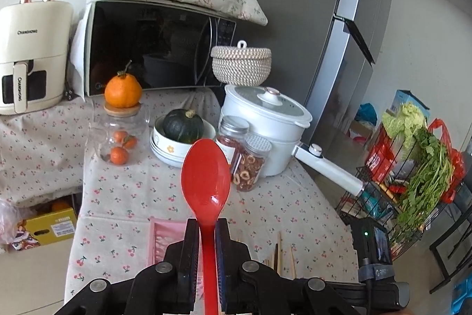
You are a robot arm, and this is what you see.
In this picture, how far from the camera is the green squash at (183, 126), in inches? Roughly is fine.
18 in
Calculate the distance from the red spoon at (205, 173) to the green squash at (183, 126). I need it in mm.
355 mm
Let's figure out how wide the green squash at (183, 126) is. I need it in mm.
97 mm
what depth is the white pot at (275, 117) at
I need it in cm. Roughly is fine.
42 cm
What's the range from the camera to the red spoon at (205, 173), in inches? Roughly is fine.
5 in
